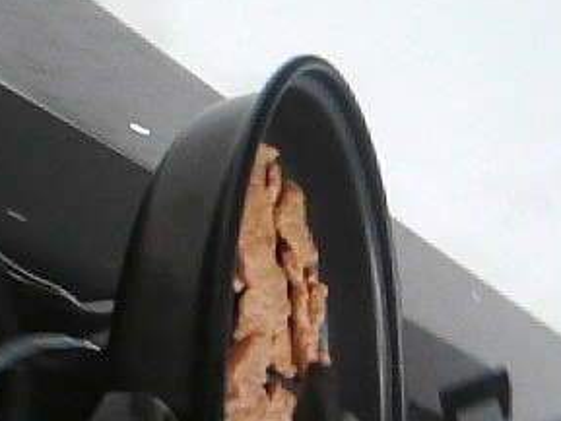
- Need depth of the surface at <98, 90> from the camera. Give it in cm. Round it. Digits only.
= 51
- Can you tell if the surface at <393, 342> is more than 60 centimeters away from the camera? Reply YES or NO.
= NO
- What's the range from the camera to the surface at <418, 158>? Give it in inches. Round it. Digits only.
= 28
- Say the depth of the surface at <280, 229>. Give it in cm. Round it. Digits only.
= 23
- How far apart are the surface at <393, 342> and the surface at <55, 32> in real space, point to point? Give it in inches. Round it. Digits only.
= 12
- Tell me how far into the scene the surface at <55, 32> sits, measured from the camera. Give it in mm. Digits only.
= 504
